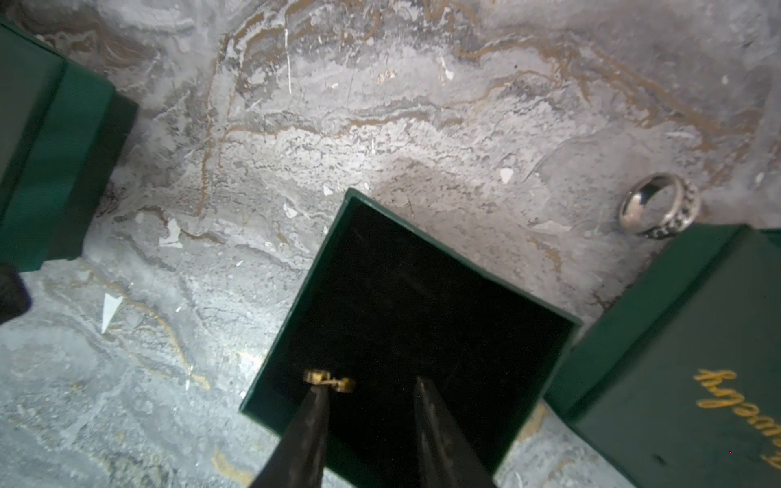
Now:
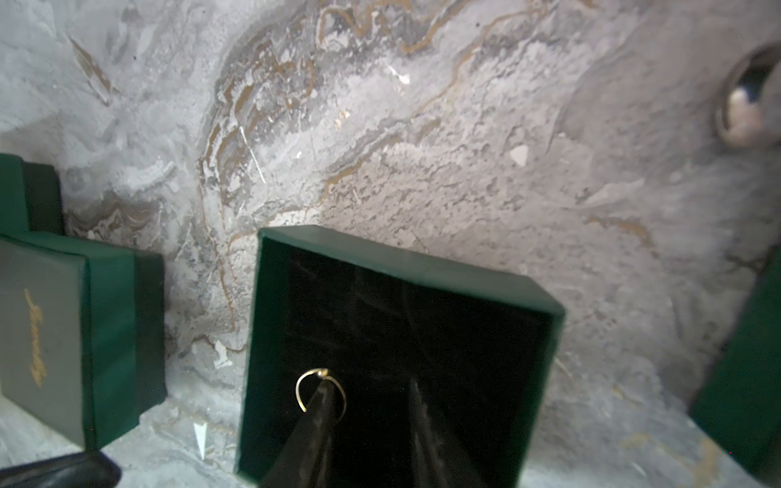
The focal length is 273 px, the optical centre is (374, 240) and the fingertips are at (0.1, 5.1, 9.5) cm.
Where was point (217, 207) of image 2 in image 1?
[227, 90]
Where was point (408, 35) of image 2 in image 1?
[465, 43]
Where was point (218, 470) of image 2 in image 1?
[118, 348]
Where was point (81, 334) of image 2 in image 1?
[21, 138]
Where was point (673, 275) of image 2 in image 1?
[562, 295]
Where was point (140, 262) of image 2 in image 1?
[116, 101]
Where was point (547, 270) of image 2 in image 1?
[492, 263]
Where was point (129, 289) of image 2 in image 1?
[93, 121]
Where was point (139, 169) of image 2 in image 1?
[144, 5]
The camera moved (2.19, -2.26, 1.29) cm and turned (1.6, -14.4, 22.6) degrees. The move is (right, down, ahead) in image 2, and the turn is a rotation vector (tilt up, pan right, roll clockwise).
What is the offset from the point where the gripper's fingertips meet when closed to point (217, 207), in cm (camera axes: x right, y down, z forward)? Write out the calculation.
Same point in image 1: (227, 90)
Lens distortion: small
Without the rotation = (227, 90) rotated by (-1.6, 14.4, -22.6) degrees = (268, 163)
Shift in x = 268 − 217 = 51 px
Pixels from centre = 268 − 374 = -106 px
Depth = (focal length × move right − pixels from centre × move ahead) / shift = (273 × 2.19 − (-106) × 1.29) / 51 = (597.87 − (-136.74)) / 51 = 734.61 / 51 = 14.4 cm
Right of the camera = (x − centre x) × depth / focal length = (217 − 374) × 14.4 / 273 = -8.3 cm
Down from the camera = (y − centre y) × depth / focal length = (207 − 240) × 14.4 / 273 = -1.7 cm
From the fingertips = (right, down, depth) − fingertips = (-8.3, -1.7, 14.4) − (0.1, 5.1, 9.5) = (-8.4, -6.8, 4.9) cm
If I closed now, would that point be between the fingertips? no
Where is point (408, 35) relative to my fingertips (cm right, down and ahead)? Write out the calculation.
Same point in image 1: (465, 43)
Lens distortion: small, but non-square pixels can throw off triangulation
Depth ≈ 9.8 cm
Right of the camera ≈ 1.2 cm
Down from the camera ≈ -6.9 cm
From the fingertips = (right, down, depth) − fingertips = (1.2, -6.9, 9.8) − (0.1, 5.1, 9.5) = (1.1, -12.0, 0.3) cm
If I closed now, would that point be between the fingertips? no
